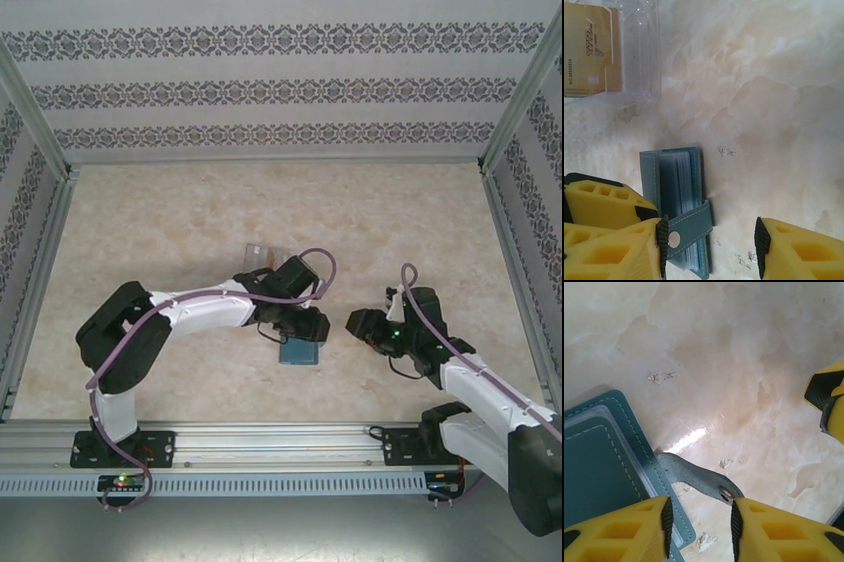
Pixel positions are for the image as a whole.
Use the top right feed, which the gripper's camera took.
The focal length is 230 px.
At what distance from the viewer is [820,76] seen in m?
0.112

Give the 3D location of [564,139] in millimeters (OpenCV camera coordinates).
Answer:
(-353, -2, 584)

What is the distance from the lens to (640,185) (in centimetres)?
26.5

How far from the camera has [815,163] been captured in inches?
4.54

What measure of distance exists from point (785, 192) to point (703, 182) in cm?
7.2

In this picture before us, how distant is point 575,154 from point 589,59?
32.4cm

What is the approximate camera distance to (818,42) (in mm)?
112

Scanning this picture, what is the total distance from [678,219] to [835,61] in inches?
4.97

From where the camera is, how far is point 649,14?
0.776 feet

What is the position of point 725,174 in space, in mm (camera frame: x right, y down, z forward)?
(16, 24, 163)

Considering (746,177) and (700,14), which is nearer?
(746,177)

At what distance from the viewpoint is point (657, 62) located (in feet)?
0.746

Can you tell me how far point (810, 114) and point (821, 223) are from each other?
2.19 inches

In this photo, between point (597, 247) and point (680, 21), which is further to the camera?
point (680, 21)

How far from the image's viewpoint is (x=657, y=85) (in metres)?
0.229

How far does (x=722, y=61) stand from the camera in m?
0.162

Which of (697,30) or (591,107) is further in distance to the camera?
(591,107)

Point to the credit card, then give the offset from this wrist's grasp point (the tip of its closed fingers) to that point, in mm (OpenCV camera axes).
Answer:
(589, 50), offset (-123, -131, 150)
